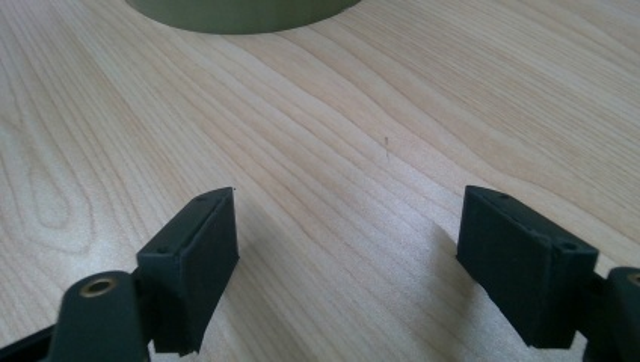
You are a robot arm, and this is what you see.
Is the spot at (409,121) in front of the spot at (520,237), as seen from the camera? no
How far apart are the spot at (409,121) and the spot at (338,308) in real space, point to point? around 0.077m
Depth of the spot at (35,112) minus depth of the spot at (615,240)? around 0.028m
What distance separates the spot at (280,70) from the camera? around 0.146m
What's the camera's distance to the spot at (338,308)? around 0.096m
